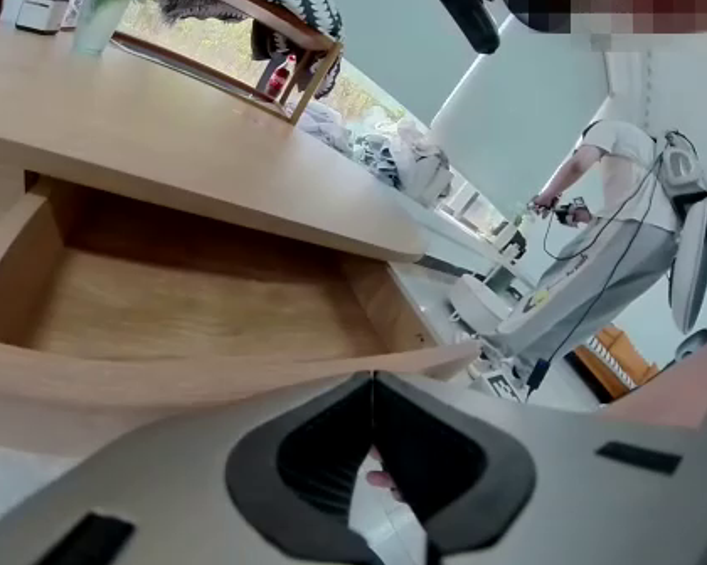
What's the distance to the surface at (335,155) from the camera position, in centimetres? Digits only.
54.8
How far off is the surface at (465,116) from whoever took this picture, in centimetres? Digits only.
122.6
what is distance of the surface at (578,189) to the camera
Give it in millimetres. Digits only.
1972
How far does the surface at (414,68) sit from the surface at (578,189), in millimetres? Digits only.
2323
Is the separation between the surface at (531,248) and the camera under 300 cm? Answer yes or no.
Yes
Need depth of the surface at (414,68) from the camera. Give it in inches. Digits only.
37.1
